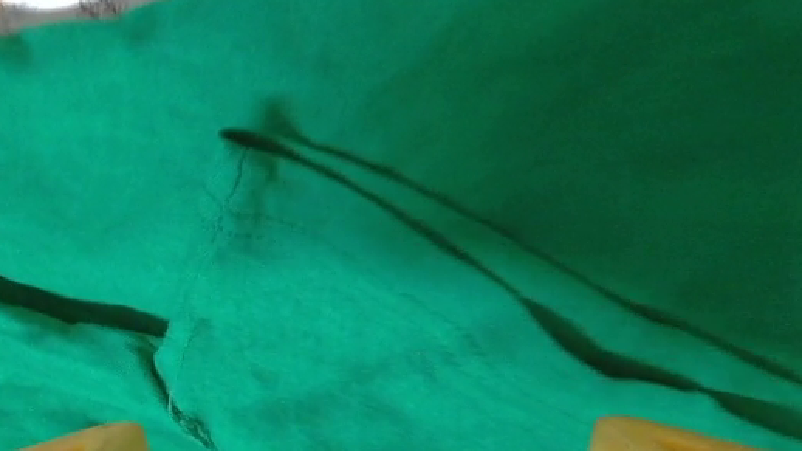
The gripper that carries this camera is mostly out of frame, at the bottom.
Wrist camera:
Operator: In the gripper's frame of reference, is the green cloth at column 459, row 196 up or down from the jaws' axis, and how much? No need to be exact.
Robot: up by 2 cm
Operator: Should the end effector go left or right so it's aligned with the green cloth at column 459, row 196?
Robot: right
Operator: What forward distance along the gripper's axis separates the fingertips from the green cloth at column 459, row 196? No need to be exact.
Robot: 5 cm
